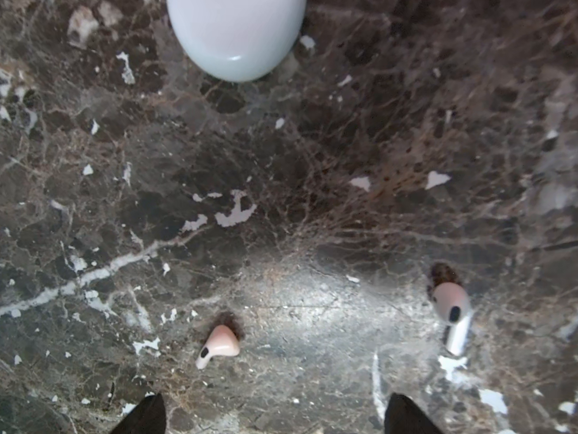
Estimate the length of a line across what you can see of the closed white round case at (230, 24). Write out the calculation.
True span ≈ 4.6 cm
Opposite edges: (171, 24), (301, 24)
Span in pixels = 301 - 171 = 130 px
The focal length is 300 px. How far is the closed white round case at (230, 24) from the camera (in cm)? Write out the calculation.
Depth = focal length × true span / span in pixels = 300 × 4.6 / 130 = 10.6 cm
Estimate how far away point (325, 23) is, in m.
0.11
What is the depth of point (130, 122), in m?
0.14
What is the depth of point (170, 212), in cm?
14.6
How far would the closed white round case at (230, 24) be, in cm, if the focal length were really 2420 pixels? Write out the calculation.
Depth = focal length × true span / span in pixels = 2420 × 4.6 / 130 = 85.6 cm
